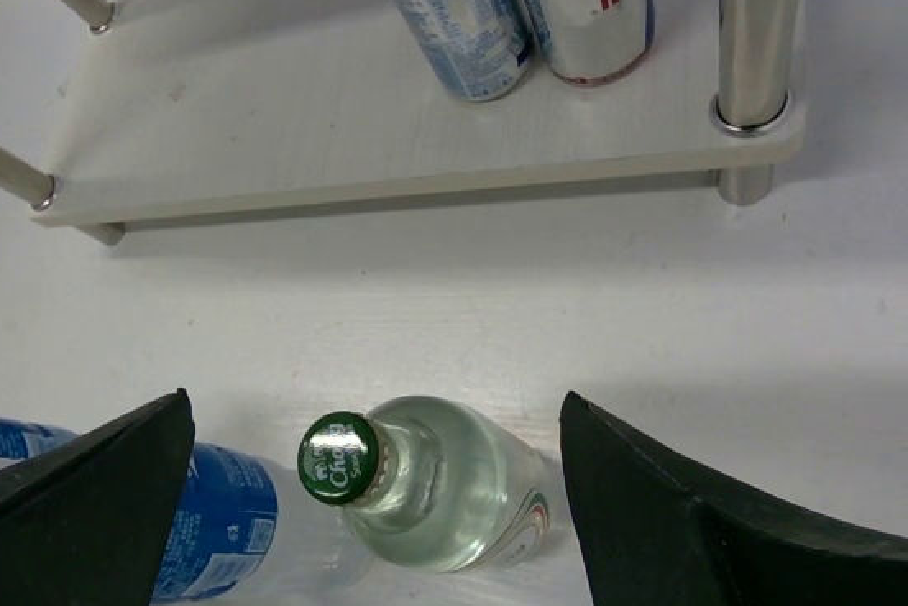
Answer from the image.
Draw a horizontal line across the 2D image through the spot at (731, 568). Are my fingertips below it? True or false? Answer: False.
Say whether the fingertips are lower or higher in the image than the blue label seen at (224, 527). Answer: Higher.
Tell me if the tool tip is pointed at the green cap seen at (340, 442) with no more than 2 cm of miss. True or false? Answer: False.
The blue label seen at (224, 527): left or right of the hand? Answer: Left.
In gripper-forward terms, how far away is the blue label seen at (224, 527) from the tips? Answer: 1.7 cm.
